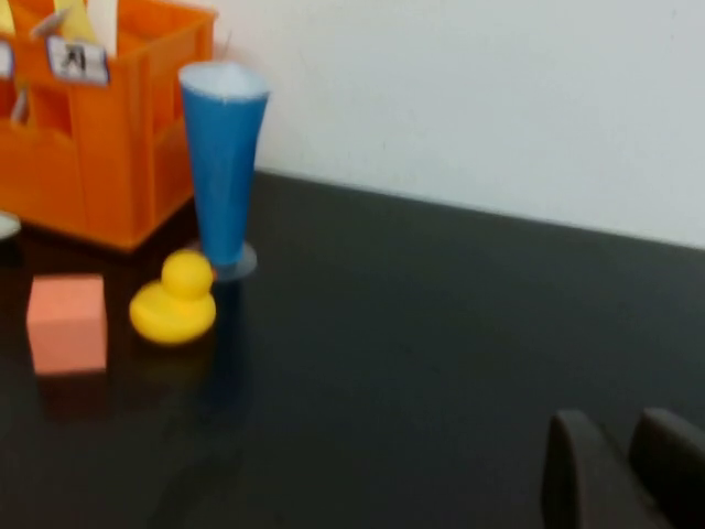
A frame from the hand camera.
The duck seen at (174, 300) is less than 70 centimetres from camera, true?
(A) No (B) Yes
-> B
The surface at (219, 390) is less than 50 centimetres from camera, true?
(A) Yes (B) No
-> A
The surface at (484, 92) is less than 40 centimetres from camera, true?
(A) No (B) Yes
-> A
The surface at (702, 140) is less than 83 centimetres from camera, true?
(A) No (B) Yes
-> B
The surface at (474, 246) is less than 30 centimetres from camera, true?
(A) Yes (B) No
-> B
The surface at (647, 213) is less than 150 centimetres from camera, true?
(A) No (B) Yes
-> B
